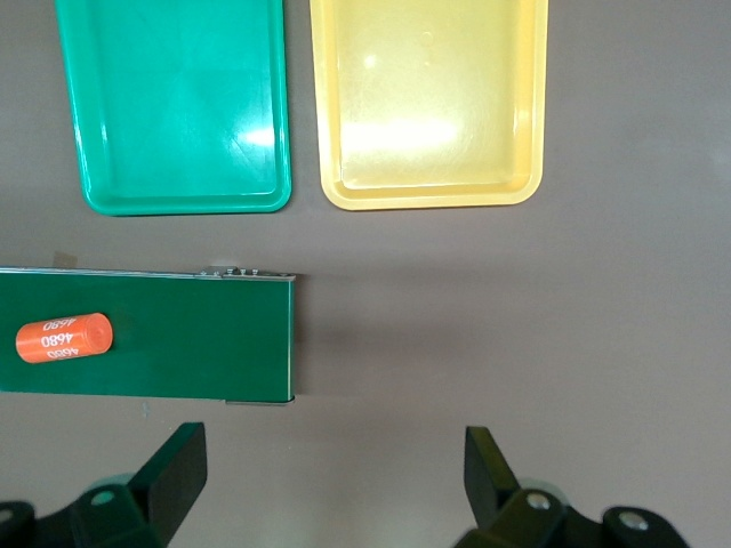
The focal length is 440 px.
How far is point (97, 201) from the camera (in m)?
0.535
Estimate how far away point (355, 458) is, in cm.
62.3
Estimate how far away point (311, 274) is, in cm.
57.3
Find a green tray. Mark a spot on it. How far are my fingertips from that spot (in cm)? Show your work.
Where the fingertips would meet: pixel (339, 436), depth ≈ 16.4 cm
Green tray: pixel (176, 80), depth ≈ 52.9 cm
Ahead = object depth - fingertip depth = 52.9 - 16.4 = 36.5 cm
Right of the fingertips ≈ -22.1 cm
Down from the fingertips ≈ -29.5 cm
Total distance = √(ahead² + right² + down²) = √(36.5² + (-22.1)² + (-29.5)²) = 51.9 cm
